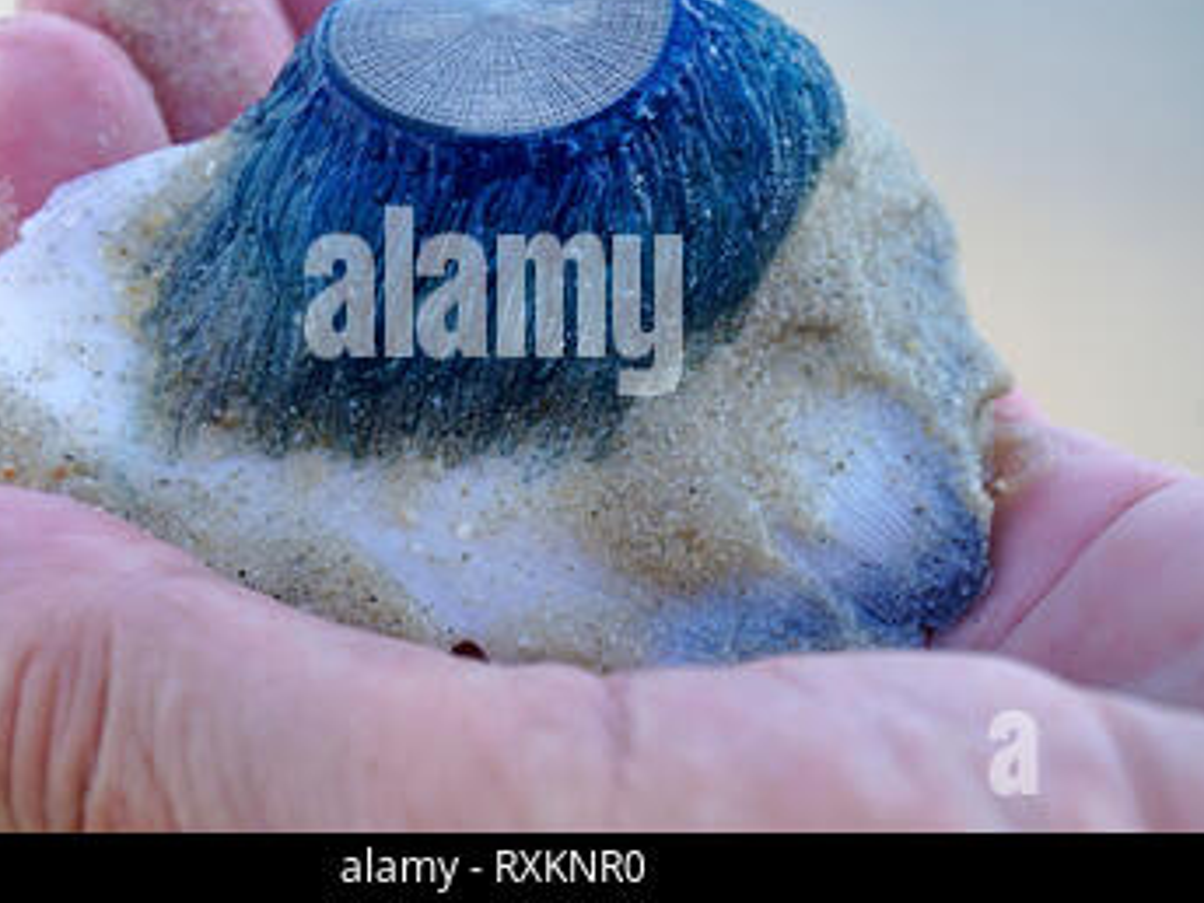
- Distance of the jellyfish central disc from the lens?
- 0.18m or so.
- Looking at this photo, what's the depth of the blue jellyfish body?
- It's 0.17m away.
